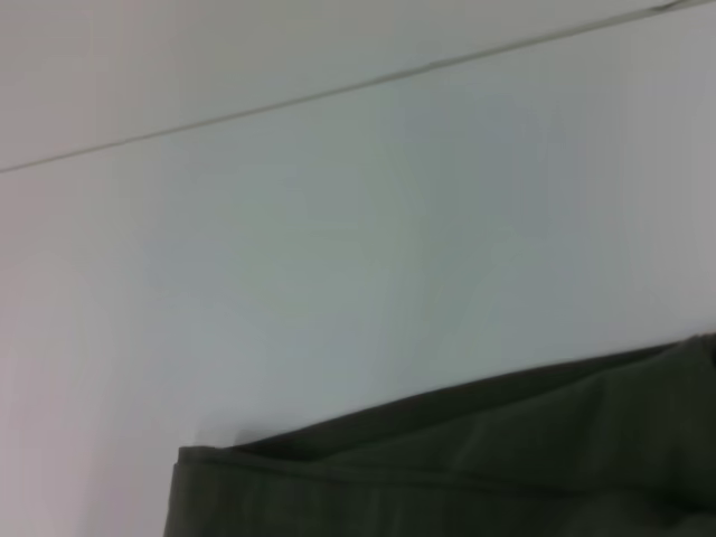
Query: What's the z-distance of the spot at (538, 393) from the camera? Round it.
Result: 26 cm
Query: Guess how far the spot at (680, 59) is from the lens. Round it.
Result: 28 cm
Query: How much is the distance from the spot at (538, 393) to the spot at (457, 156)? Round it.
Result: 12 cm
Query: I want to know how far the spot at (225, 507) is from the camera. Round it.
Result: 33 cm
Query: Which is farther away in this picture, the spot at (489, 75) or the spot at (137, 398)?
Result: the spot at (137, 398)
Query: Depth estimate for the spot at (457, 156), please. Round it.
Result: 33 cm
